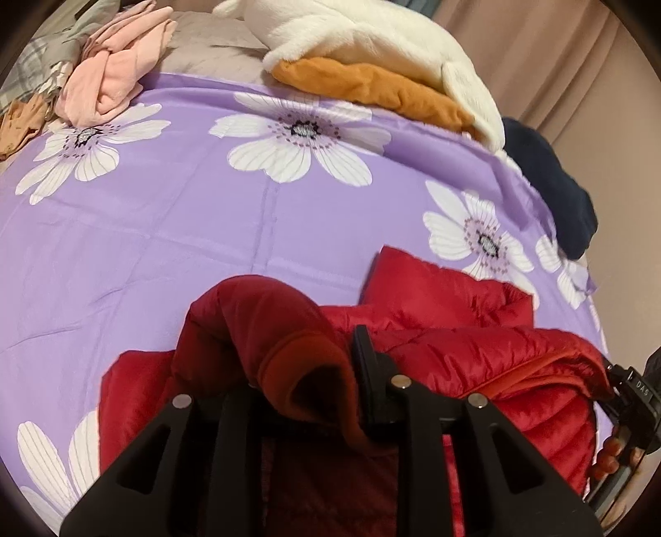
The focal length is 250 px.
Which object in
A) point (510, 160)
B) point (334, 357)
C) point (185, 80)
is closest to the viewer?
point (334, 357)

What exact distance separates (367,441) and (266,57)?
40.1 cm

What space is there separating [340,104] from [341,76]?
4.2 cm

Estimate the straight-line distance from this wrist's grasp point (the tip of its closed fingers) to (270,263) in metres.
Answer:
0.084

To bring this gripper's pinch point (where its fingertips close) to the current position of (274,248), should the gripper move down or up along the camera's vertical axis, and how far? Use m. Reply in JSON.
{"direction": "up", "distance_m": 0.052}

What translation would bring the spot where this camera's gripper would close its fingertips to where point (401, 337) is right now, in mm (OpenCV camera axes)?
(39, 3, 5)

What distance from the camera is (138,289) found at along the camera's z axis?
139mm

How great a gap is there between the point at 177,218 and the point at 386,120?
0.939 ft

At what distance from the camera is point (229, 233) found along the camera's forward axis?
0.623ft

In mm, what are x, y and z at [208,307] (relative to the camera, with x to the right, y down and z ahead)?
(-52, 16, 98)

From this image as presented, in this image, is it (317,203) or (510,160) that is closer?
(317,203)

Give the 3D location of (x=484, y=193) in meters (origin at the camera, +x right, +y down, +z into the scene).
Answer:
(0.256, -0.130, 0.358)

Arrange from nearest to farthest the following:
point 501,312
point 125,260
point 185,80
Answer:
point 125,260, point 501,312, point 185,80

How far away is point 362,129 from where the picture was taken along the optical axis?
304 millimetres

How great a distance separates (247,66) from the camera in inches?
11.11

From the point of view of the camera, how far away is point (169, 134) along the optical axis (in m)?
0.233

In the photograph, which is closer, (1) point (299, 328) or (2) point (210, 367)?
(1) point (299, 328)

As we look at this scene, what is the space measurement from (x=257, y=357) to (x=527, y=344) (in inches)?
6.53

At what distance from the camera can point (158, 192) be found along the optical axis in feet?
0.612

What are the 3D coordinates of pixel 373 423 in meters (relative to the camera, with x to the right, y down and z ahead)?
(0.013, 0.046, 0.067)

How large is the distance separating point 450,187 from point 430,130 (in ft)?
0.315

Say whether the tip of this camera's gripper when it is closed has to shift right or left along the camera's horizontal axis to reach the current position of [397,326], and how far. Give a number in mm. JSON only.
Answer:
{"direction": "right", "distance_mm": 43}

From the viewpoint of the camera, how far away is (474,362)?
0.111 metres

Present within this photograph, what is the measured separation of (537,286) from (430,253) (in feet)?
0.765

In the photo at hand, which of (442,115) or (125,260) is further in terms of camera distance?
(442,115)

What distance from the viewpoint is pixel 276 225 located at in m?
0.210

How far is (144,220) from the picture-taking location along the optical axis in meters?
0.168
